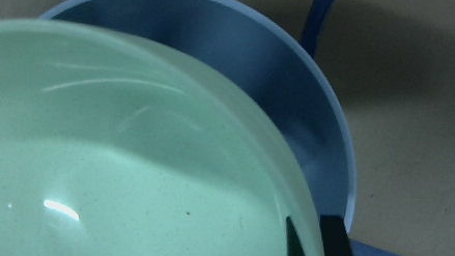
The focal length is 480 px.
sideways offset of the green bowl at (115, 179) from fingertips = 7.9 cm to the left
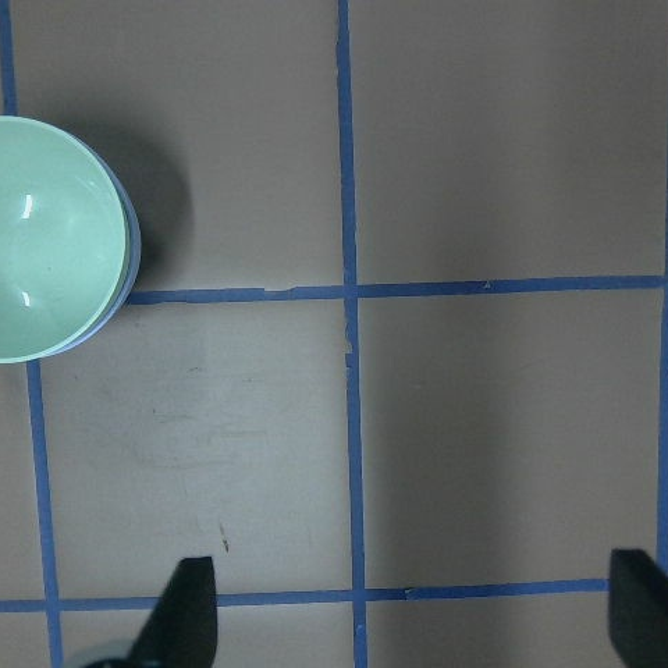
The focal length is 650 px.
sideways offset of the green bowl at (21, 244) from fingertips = 25.8 cm to the left
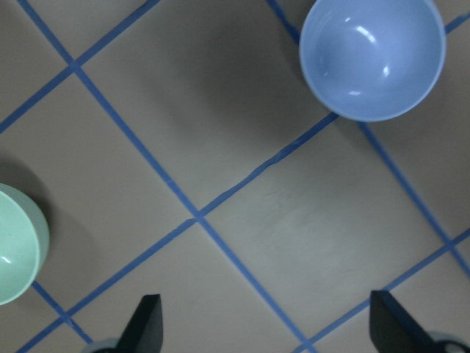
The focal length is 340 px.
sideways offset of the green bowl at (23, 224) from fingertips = 29.4 cm to the left
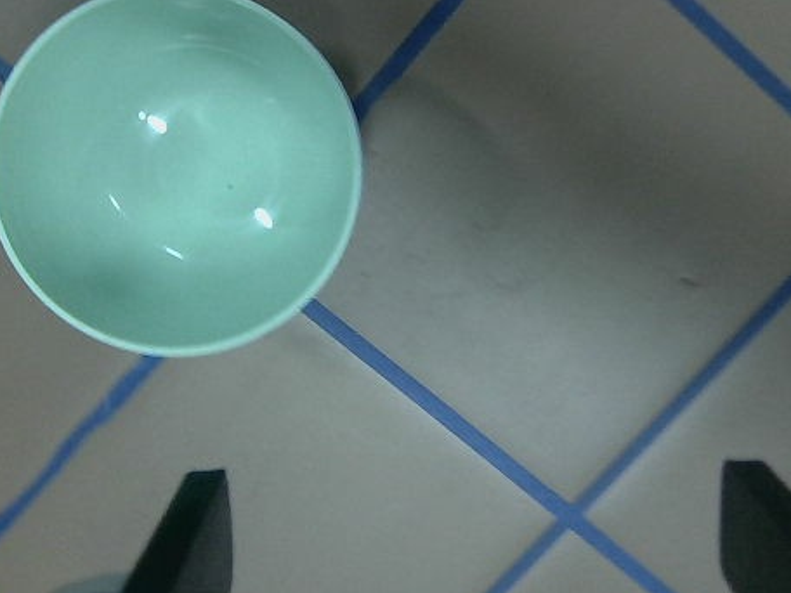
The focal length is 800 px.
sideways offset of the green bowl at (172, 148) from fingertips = 12.9 cm to the left
